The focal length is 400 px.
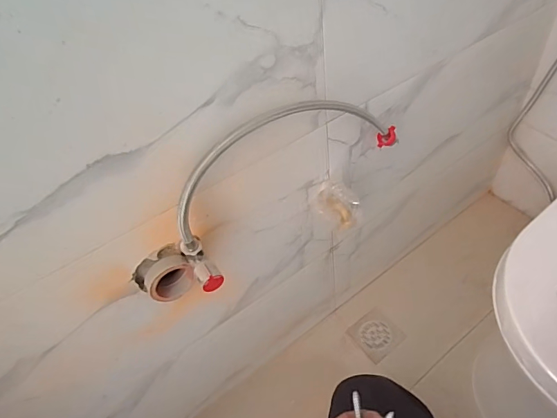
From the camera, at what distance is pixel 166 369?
0.702 m

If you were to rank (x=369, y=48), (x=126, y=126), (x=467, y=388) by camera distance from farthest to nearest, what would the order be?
(x=467, y=388) → (x=369, y=48) → (x=126, y=126)

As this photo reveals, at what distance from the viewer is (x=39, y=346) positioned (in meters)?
0.514

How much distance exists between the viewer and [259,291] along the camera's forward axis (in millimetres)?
723

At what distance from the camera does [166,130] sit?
0.427 m

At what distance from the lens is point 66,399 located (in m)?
0.606

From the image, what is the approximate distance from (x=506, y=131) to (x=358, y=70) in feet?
2.142

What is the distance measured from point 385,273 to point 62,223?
31.65 inches

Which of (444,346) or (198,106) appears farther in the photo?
(444,346)

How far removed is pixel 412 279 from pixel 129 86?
85.9 centimetres

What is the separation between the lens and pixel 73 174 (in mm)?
395

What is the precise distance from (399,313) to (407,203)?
0.280m

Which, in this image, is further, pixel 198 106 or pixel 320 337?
pixel 320 337

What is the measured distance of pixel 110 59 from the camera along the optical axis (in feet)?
1.152

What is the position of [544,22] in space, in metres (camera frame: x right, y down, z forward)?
(0.561, -0.393, 0.798)

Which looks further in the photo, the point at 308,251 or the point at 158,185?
the point at 308,251

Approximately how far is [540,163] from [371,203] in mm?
571

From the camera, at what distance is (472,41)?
0.694m

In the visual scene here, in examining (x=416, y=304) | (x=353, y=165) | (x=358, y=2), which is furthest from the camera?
(x=416, y=304)

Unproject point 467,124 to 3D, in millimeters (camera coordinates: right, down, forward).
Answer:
(417, -186, 846)

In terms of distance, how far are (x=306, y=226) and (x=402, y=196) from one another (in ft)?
0.944

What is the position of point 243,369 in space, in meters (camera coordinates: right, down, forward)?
(-0.072, 0.341, 0.853)

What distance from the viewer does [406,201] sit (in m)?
0.885
